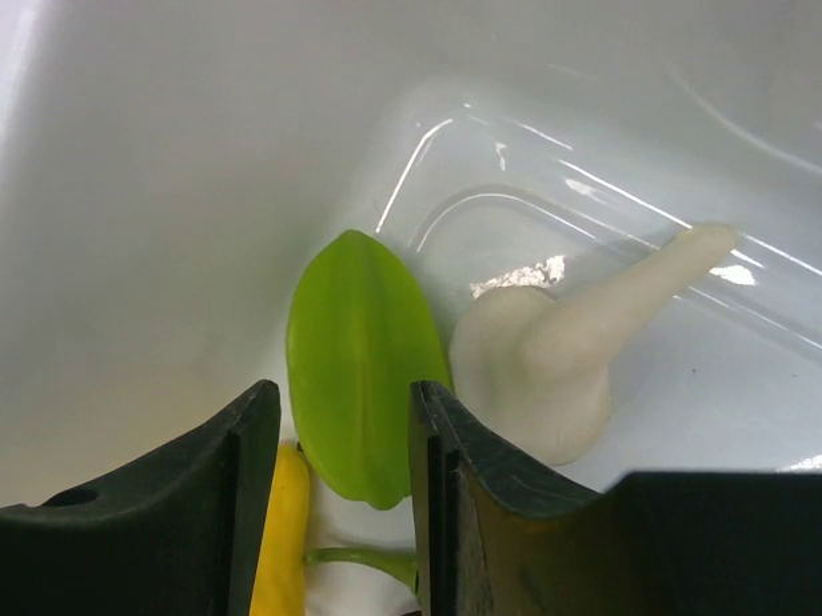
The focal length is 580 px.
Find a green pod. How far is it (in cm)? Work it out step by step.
Location: (363, 340)
Edges: (321, 476), (400, 261)
Size in the image = sqrt((400 - 321)^2 + (476 - 261)^2) = 229 px
Actual size: about 8.1 cm
Depth = focal length * actual size / size in the image = 580 * 8.1 / 229 = 20.5 cm
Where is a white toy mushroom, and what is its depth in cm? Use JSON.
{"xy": [537, 343], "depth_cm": 17.9}
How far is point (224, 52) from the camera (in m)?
0.138
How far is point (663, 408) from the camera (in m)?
0.198
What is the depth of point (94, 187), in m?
0.129
